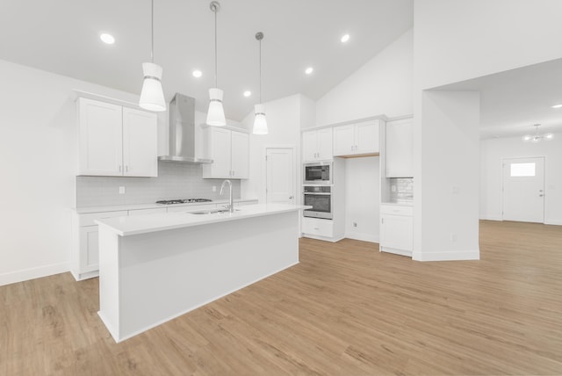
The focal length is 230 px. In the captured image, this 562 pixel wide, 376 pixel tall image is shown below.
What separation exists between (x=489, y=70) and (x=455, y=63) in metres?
0.45

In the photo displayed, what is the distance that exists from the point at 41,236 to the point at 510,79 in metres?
7.10

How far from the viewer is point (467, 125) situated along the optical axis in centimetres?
390

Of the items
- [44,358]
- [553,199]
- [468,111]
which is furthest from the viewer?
[553,199]

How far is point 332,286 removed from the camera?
296 cm

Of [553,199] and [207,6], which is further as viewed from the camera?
[553,199]

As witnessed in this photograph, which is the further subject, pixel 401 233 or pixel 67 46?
pixel 401 233

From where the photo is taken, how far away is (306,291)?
2.85 metres

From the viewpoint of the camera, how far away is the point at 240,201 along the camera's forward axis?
5320 millimetres

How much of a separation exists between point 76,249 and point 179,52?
3308mm

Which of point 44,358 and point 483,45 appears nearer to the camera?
point 44,358

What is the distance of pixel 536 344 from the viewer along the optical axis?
1871 mm

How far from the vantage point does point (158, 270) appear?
7.20ft

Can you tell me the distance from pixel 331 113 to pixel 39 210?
5687 millimetres

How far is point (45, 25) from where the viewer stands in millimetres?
2889

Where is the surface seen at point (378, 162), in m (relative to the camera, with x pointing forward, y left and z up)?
(5.04, -2.09, 0.56)

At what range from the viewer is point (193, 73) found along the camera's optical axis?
4.27 meters

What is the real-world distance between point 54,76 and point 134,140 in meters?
1.33

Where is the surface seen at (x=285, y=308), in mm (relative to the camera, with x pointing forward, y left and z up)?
(2453, -51, -1264)

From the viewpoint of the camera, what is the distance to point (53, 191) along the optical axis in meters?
3.47

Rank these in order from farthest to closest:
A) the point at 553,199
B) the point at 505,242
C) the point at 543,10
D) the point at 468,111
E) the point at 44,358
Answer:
the point at 553,199
the point at 505,242
the point at 468,111
the point at 543,10
the point at 44,358

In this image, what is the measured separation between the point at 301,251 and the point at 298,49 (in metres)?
3.80

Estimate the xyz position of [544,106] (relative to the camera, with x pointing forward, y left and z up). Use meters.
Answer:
(4.61, -5.19, 1.60)
